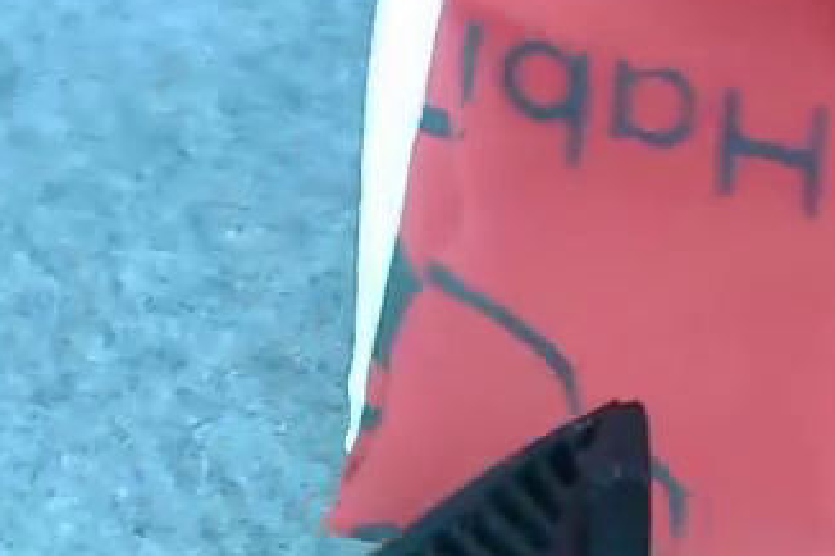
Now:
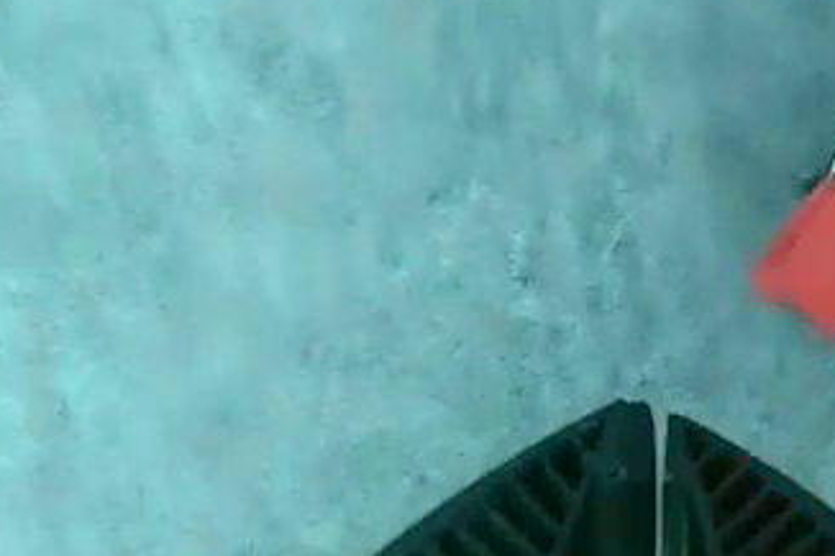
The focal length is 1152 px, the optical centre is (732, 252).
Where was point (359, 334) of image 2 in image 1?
out of view
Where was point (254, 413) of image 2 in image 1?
out of view
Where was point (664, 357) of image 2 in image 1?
out of view
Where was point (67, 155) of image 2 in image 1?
out of view
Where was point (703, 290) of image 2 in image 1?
[300, 494]
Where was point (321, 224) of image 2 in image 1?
out of view
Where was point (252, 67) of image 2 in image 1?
out of view
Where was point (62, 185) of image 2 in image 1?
out of view
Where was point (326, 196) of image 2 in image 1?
out of view
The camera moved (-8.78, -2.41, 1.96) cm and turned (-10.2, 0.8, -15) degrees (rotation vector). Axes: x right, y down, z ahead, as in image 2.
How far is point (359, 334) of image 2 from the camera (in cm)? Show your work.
Match in image 1: out of view, so can't triangulate
Estimated depth: about 22.0 cm
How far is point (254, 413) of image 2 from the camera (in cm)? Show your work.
Match in image 1: out of view, so can't triangulate
Estimated depth: about 23.0 cm
